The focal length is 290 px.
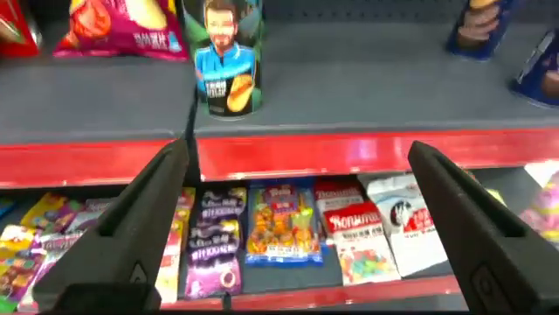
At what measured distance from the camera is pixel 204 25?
0.752 ft

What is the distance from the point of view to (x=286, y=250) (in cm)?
58.8

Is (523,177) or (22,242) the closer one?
(22,242)

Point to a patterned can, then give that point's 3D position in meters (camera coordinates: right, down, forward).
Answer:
[225, 53], at (-0.044, -0.091, 0.243)

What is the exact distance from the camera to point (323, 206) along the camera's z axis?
66.6cm

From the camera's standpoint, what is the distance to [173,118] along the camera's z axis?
0.939 ft

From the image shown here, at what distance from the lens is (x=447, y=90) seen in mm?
342

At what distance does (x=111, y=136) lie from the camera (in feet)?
0.857

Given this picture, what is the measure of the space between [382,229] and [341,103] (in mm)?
407

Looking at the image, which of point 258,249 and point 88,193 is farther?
point 88,193

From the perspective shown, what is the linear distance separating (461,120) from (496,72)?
0.157 m

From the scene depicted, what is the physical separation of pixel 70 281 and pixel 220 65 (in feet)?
0.705

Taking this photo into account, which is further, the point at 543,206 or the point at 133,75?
the point at 543,206

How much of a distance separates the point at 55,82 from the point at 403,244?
671 mm

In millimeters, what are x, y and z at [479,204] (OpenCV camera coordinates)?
(64, 13, 90)

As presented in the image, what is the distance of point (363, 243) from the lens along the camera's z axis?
0.611m

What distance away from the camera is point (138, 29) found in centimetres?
34.9

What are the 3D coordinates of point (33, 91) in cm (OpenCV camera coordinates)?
(-26.6, -7.7, 31.4)
